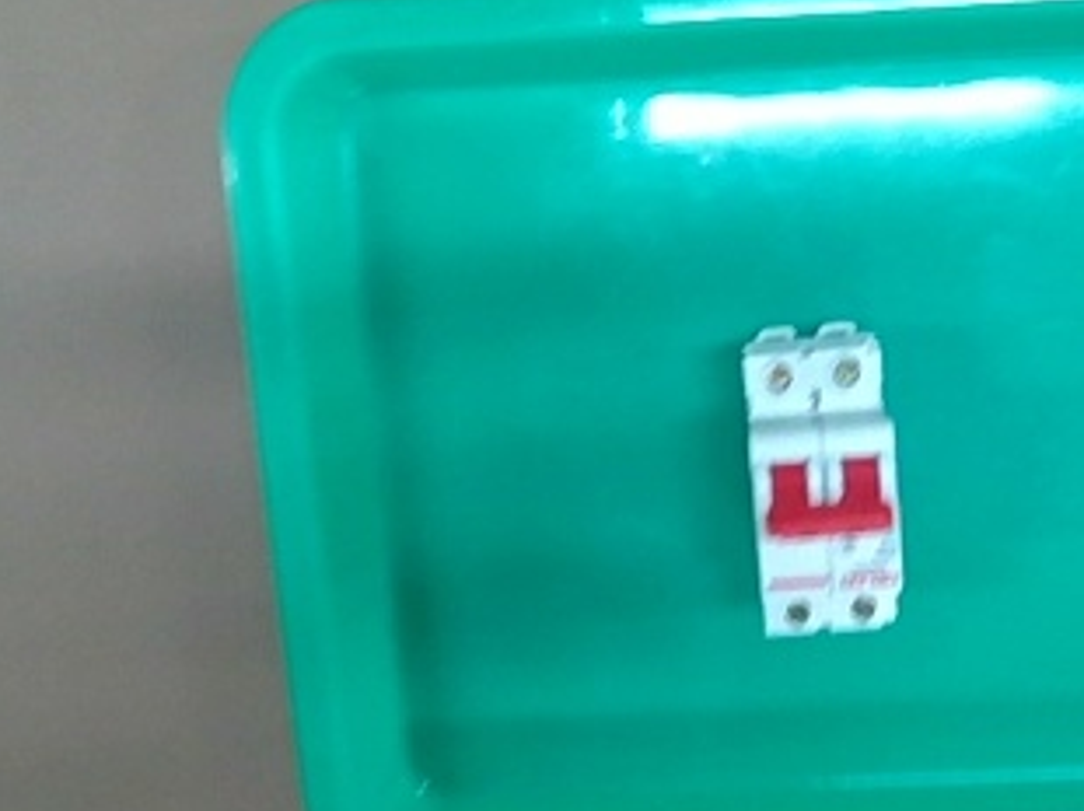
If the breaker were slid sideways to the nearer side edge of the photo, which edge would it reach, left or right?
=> Right.
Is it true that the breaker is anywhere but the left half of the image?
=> Yes.
